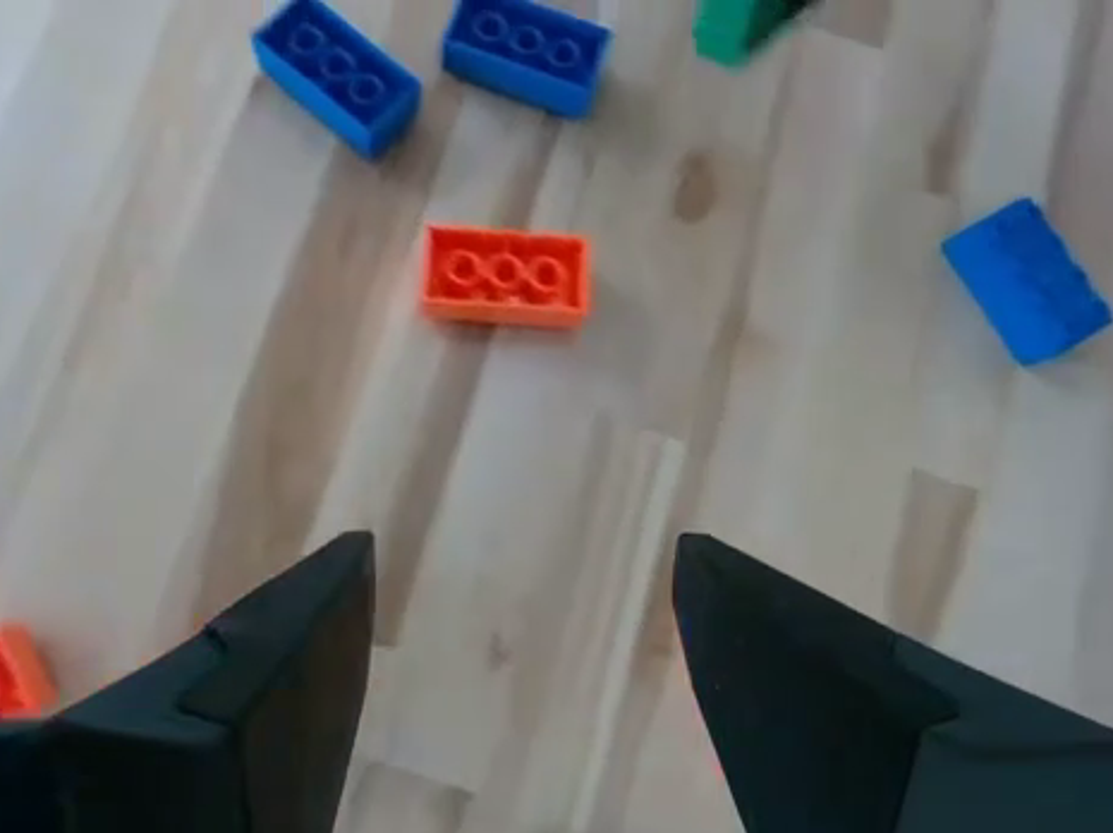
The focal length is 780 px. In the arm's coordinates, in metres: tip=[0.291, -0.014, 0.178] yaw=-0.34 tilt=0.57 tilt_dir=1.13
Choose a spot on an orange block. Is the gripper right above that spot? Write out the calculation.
Orange block: at (506, 276)
Going straight down, the gripper lands at: (463, 596)
Offset right in the picture ≈ 0.016 m
Offset up in the picture ≈ 0.122 m
Picture right, in the arm's axes = (cos(yaw), sin(yaw)) = (cos(-0.34), sin(-0.34)) = (0.943, -0.333)
Picture up, in the arm's axes = (-sin(yaw), cos(yaw)) = (0.333, 0.943)
Move = offset right · picture right + offset up · picture up = 0.016 · (0.943, -0.333) + 0.122 · (0.333, 0.943) = (0.056, 0.110) m
Target = tip + move = (0.291, -0.014) + (0.056, 0.110) = (0.347, 0.096) m
Length of the move = √(0.056² + 0.110²) = 0.123 m
Lined up (within 0.02 m)? 0.123 ≥ 0.02, so no
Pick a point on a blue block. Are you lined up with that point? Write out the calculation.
Blue block: at (1028, 283)
Going straight down, the gripper lands at: (463, 596)
Offset right in the picture ≈ 0.231 m
Offset up in the picture ≈ 0.124 m
Picture right, in the arm's axes = (cos(yaw), sin(yaw)) = (cos(-0.34), sin(-0.34)) = (0.943, -0.333)
Picture up, in the arm's axes = (-sin(yaw), cos(yaw)) = (0.333, 0.943)
Move = offset right · picture right + offset up · picture up = 0.231 · (0.943, -0.333) + 0.124 · (0.333, 0.943) = (0.259, 0.040) m
Target = tip + move = (0.291, -0.014) + (0.259, 0.040) = (0.550, 0.026) m
Length of the move = √(0.259² + 0.040²) = 0.262 m
Lined up (within 0.02 m)? 0.262 ≥ 0.02, so no
